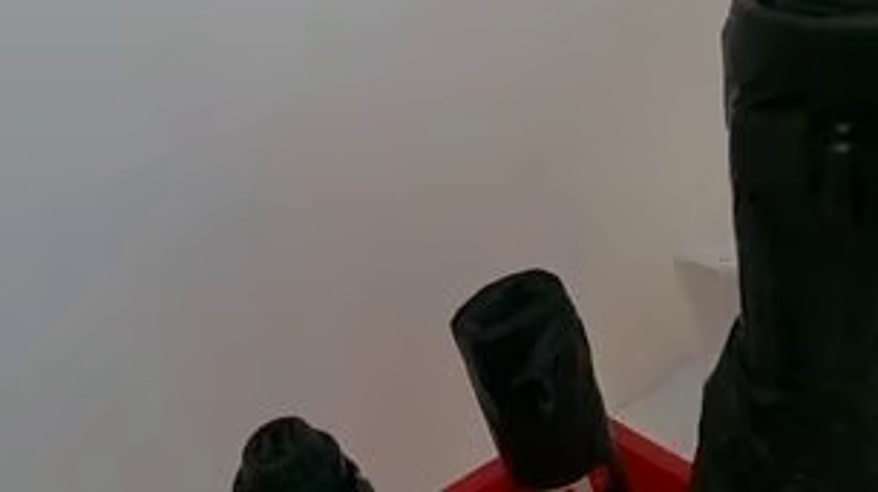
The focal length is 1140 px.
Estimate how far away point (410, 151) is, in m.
0.546
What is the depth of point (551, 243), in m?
0.595
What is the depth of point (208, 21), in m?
0.490
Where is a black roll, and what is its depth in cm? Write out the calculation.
Location: (519, 332)
Endpoints: (516, 486), (616, 449)
Size in pixels = sqrt((616 - 516)**2 + (486 - 449)**2) = 107 px
Physical size ~ 4.0 cm
Distance from the camera = focal length * physical size / size in pixels = 1140 * 4.0 / 107 = 42.6 cm
